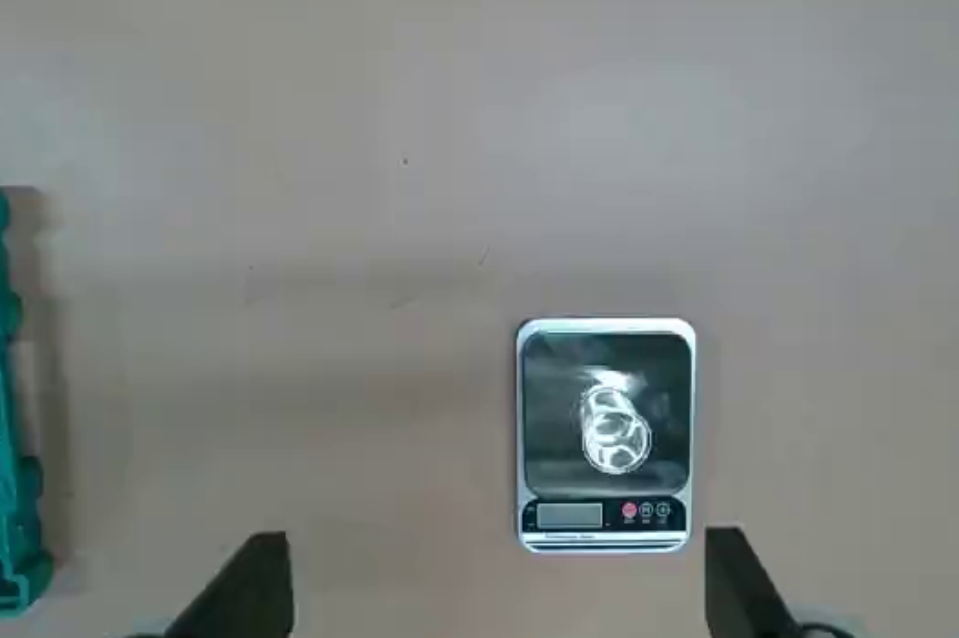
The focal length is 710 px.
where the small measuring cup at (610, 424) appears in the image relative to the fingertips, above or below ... Above
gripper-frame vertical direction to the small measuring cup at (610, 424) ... Down
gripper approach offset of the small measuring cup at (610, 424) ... 40.4 centimeters
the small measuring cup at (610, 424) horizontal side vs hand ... Right
